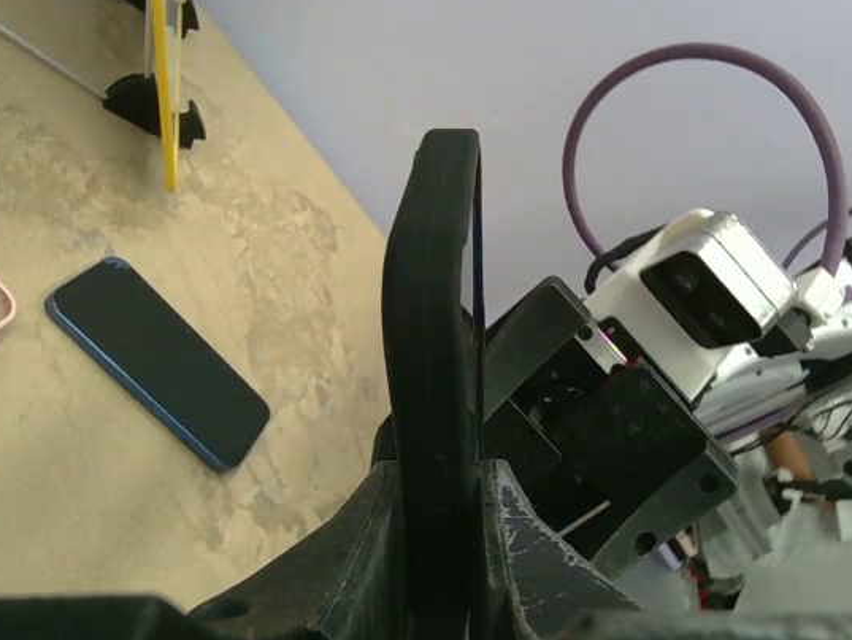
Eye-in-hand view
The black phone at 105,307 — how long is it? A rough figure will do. about 6 in
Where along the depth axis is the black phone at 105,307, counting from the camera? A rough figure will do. about 16 in
